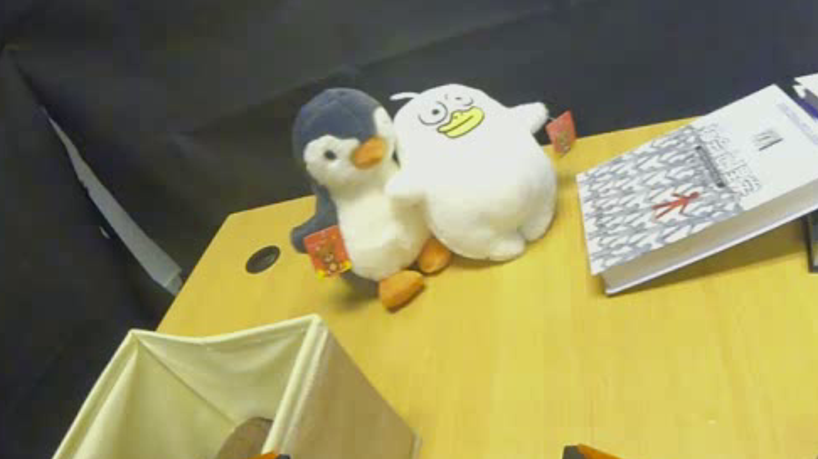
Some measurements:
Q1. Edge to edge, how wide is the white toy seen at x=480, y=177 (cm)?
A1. around 15.2 centimetres

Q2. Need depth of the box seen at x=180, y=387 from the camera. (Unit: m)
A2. around 0.407 metres

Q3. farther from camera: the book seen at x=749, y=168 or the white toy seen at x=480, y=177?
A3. the white toy

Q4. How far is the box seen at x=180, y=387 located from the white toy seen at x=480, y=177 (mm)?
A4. around 338 millimetres

